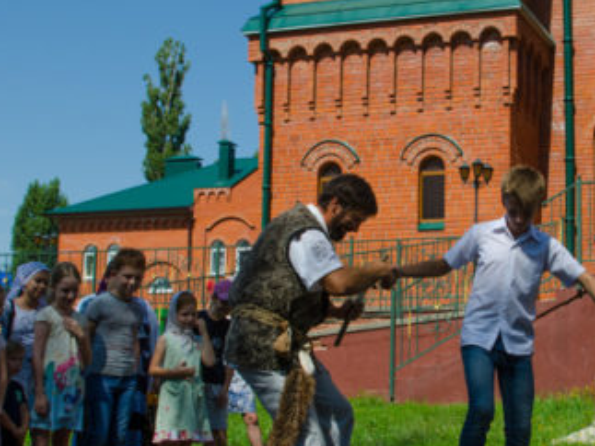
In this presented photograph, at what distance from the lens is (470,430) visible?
18.2ft

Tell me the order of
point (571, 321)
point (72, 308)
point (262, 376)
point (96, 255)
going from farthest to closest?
point (96, 255) → point (571, 321) → point (72, 308) → point (262, 376)

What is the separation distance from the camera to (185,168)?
40.9 m

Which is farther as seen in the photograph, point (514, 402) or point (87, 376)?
point (87, 376)

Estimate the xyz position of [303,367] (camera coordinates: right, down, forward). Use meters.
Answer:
(0.03, 0.75, 5.31)

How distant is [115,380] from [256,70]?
18885 millimetres

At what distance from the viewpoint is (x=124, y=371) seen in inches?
307

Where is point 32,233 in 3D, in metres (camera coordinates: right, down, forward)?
(-14.80, 0.61, 60.45)

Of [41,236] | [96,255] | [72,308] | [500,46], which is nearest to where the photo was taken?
[72,308]

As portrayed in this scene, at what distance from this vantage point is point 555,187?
80.2 feet

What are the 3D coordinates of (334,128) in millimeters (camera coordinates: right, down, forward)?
(921, -2309, 24942)

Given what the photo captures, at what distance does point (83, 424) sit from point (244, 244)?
2167 centimetres

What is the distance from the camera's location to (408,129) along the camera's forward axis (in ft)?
79.1

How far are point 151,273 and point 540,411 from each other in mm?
16487

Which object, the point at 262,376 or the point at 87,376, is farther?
the point at 87,376

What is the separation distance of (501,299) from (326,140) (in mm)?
19550

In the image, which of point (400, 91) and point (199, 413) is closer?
point (199, 413)

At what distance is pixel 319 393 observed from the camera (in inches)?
225

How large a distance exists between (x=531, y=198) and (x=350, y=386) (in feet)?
39.1

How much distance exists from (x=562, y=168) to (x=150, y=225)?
50.2ft

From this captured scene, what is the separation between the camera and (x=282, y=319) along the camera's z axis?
5.35 m

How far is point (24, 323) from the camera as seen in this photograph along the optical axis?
25.8 feet

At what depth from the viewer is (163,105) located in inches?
1926
